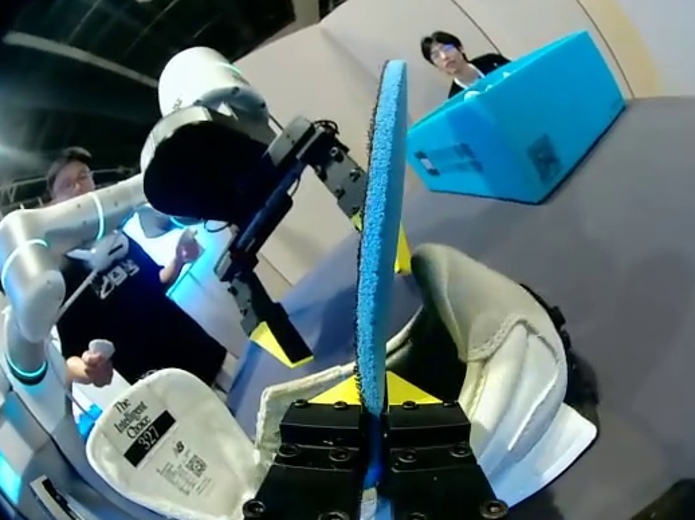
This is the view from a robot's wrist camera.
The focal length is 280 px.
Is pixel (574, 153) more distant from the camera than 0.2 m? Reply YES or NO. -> YES
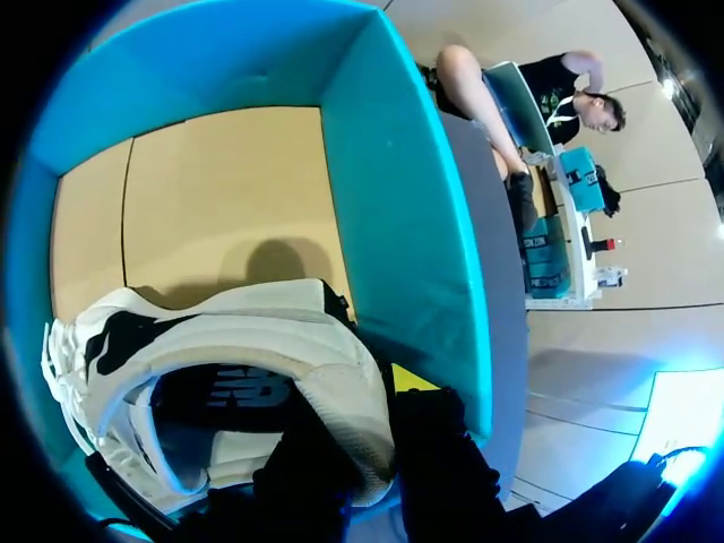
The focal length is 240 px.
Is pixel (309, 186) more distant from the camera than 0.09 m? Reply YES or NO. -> YES
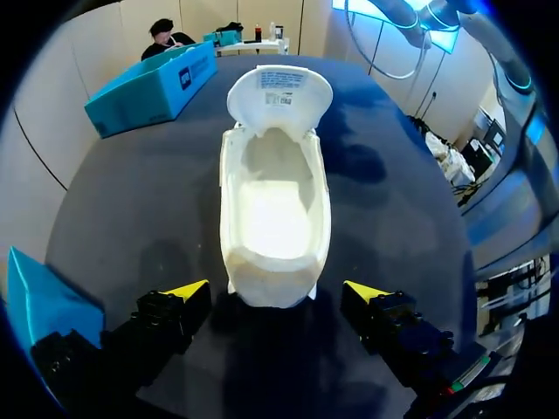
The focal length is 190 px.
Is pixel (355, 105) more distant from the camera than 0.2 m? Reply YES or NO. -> YES
